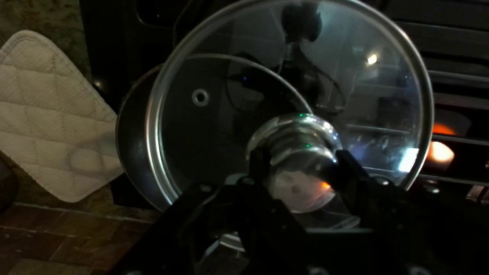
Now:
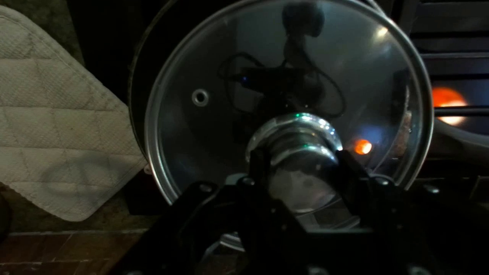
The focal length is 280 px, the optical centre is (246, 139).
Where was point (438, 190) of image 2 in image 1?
on the gripper
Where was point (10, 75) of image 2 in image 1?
[33, 83]
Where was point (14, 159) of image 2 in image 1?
[27, 146]
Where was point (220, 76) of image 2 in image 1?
moved
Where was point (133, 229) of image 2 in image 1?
[115, 216]
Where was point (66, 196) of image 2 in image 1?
[64, 181]
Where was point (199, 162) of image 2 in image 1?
moved
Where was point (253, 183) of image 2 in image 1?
on the gripper
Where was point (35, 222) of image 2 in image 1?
[36, 197]
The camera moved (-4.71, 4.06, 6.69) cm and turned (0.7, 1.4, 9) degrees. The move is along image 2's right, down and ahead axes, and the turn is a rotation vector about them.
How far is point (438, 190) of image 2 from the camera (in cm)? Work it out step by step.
Match in image 1: it moves with the camera, so can't triangulate
Estimated depth ≈ 11.6 cm
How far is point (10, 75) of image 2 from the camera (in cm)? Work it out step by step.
Match in image 1: (33, 83)
Lens distortion: small
Without the rotation = (33, 83) rotated by (-0.7, -1.4, -9) degrees = (16, 121)
Disparity in y = 121 - 75 = 46 px
Pixels from centre = 121 - 139 = -18 px
Depth = (focal length · move down - pixels from centre · move ahead) / disparity = (280 · 4.06 - (-18) · 6.69) / 46 = (1136.8 - (-120.42)) / 46 = 1257.22 / 46 = 27.3 cm
